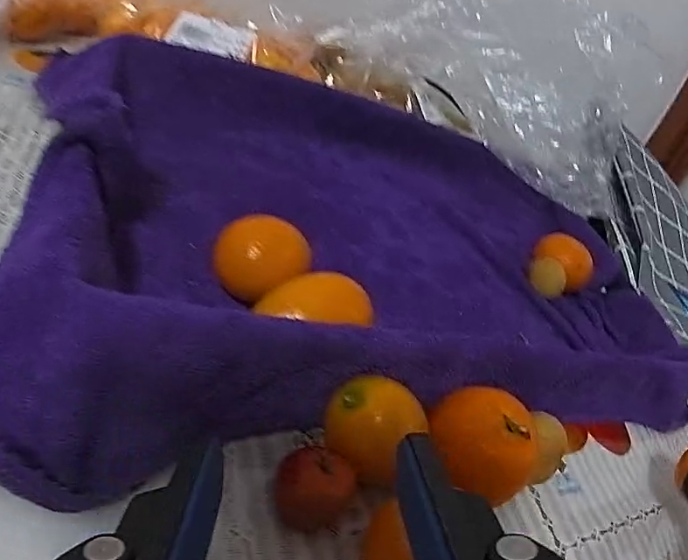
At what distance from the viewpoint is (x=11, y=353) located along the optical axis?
116 millimetres

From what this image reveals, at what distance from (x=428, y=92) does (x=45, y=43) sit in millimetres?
279

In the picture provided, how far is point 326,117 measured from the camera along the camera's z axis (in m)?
0.324

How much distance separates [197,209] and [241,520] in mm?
135

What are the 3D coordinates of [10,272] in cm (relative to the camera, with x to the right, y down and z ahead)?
(-8.9, -0.3, 12.4)

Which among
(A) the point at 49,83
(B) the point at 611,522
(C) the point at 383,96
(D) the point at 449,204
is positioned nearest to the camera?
(B) the point at 611,522

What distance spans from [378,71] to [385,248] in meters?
0.188

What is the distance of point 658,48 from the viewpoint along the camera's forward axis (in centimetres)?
58.6

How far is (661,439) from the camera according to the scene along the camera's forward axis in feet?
0.890

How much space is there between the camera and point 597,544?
18.7cm

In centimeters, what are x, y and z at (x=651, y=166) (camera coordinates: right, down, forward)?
(34.0, -12.8, 51.5)

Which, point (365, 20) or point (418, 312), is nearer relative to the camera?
point (418, 312)

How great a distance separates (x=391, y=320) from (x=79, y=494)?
0.478 ft

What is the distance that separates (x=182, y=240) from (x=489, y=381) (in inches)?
5.04

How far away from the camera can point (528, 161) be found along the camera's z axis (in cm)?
38.7

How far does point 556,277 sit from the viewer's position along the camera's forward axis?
29.9 cm

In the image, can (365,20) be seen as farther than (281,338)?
Yes

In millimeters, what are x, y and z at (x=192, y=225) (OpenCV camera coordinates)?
(-61, -23, 213)

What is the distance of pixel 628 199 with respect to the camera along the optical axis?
438mm

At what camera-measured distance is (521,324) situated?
0.276 m

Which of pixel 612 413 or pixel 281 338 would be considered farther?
pixel 612 413

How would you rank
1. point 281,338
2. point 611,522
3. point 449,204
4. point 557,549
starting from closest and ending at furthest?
1. point 281,338
2. point 557,549
3. point 611,522
4. point 449,204

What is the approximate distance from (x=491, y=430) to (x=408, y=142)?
23.9cm
